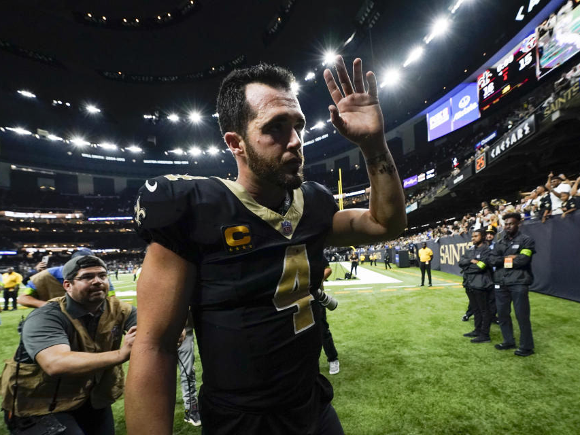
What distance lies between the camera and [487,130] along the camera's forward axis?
27784 mm

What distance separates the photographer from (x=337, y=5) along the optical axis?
17062 mm

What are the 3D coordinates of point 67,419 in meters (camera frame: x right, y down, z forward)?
(-1.70, 1.55, 2.18)

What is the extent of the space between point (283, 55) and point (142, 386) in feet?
80.2

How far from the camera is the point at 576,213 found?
285 inches

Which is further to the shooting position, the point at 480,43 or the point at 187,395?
the point at 480,43

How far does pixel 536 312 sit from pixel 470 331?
232cm

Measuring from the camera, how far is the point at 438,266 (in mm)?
18906

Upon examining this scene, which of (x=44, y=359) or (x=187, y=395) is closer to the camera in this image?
(x=44, y=359)

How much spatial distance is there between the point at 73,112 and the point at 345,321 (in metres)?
38.7

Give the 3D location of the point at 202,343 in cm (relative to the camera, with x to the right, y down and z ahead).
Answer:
(-35, 51, 113)

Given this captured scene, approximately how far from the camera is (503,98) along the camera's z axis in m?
21.4

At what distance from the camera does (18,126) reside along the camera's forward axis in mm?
33649

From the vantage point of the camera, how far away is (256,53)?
2145 cm

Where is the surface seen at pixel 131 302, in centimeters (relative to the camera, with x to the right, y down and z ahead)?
(-697, 373, 1245)

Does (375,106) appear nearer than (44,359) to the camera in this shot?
Yes

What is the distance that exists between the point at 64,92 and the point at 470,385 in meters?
33.8

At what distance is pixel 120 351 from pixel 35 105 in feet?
135

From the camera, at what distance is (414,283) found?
13.4m

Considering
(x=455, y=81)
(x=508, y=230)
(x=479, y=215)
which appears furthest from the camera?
(x=455, y=81)

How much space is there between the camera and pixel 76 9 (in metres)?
16.7

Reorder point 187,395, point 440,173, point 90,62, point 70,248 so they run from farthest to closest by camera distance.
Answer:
point 70,248, point 440,173, point 90,62, point 187,395

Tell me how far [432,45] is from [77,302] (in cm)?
2989
